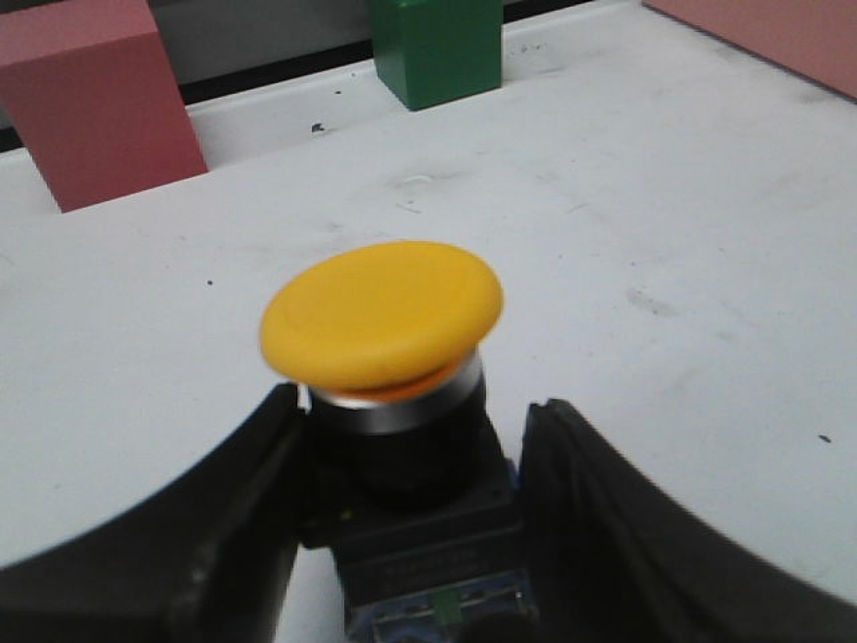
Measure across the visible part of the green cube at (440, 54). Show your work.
Physical size ≈ 6.2 cm
Edge pixels: (374, 54), (500, 54)
Size in pixels = 500 - 374 = 126 px
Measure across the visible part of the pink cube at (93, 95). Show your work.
Physical size ≈ 5.8 cm
Edge pixels: (14, 124), (170, 69)
Size in pixels = sqrt((170 - 14)^2 + (124 - 69)^2) = 165 px
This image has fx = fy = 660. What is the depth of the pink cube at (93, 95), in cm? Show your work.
Depth = focal length * physical size / size in pixels = 660 * 5.8 / 165 = 23.2 cm
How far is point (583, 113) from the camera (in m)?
0.298
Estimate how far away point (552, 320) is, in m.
0.200
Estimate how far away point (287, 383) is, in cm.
12.1
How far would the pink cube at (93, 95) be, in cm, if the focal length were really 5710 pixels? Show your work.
Depth = focal length * physical size / size in pixels = 5710 * 5.8 / 165 = 200.7 cm
